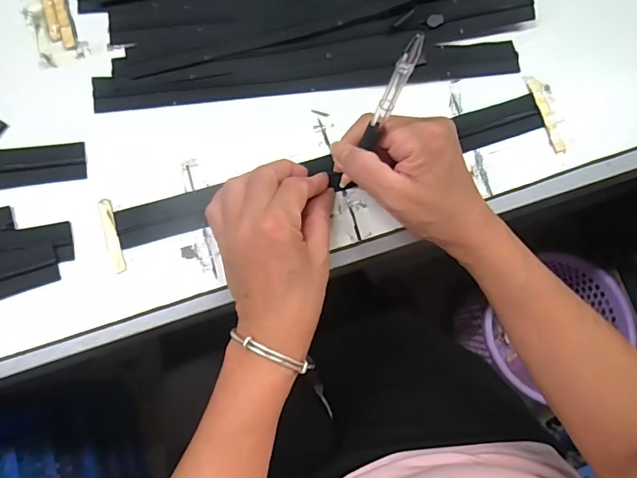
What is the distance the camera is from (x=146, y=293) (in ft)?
1.07

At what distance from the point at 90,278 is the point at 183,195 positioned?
94 mm

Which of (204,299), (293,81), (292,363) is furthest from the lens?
(293,81)

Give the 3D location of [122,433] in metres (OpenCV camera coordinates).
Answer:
(-0.362, 0.358, 0.792)

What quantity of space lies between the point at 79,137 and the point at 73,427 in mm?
594

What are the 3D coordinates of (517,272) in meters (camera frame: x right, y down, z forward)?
(0.135, 0.023, 0.309)

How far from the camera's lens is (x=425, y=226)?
301 mm

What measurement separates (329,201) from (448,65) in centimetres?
16.0

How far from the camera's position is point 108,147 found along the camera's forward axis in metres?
0.34

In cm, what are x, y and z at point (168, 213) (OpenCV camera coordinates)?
(-11.7, -2.0, 33.7)

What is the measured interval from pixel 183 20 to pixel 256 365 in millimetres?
287

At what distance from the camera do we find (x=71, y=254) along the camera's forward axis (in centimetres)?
32.3

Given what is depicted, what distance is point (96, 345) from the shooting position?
32.3 cm

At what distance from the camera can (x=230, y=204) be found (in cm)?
30.5

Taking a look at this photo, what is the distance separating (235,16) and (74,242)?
22.8 cm

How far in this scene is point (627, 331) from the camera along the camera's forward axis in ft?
2.75

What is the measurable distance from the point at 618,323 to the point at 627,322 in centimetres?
1.4

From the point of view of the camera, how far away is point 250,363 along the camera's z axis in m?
0.29

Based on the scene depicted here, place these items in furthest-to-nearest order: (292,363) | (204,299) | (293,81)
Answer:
(293,81) > (204,299) > (292,363)

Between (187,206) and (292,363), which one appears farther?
(187,206)

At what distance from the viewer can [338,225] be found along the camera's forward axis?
34.7 cm

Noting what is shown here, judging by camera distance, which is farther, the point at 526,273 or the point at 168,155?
the point at 168,155
